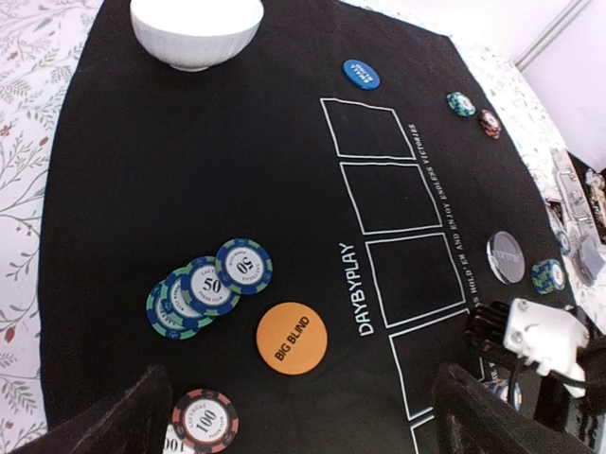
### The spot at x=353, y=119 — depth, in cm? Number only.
31.4

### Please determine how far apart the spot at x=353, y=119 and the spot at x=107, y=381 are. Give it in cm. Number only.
30.8

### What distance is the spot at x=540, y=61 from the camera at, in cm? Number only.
63.3

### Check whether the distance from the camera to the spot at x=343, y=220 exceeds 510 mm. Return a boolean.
false

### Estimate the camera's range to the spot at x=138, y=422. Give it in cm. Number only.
7.3

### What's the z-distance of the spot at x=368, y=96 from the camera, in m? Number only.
0.341

